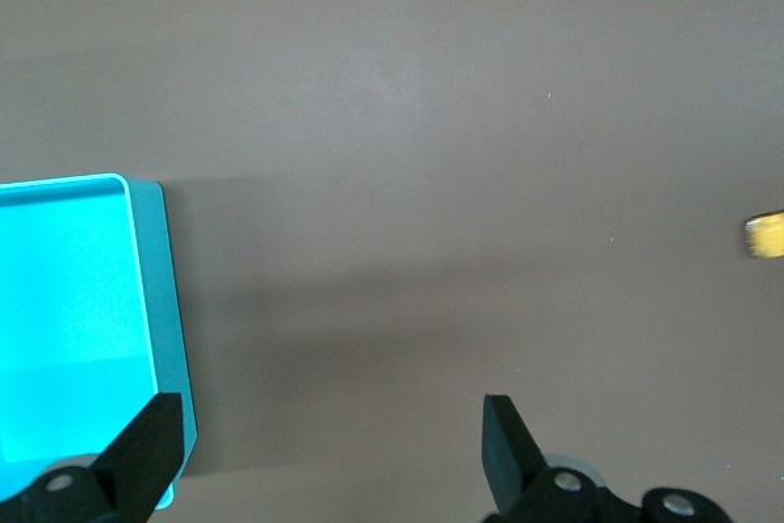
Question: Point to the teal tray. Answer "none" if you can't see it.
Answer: (160, 288)

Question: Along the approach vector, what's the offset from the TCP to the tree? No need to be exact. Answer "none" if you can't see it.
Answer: none

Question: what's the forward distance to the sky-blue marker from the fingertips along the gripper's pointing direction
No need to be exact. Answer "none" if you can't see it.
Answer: none

